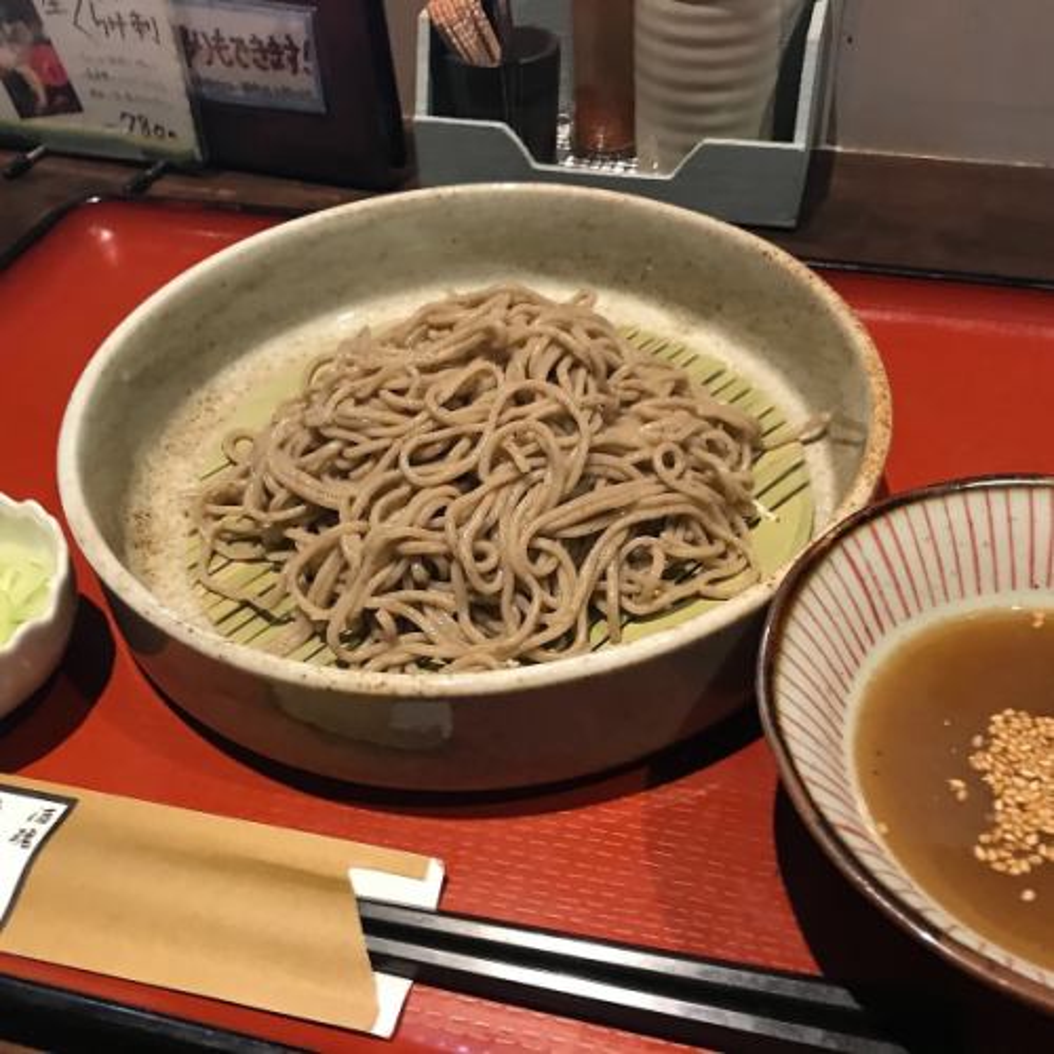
How long do you think the cold soba noodle pile at x=485, y=490 is? Report lengths in centimeters. -> 15 cm
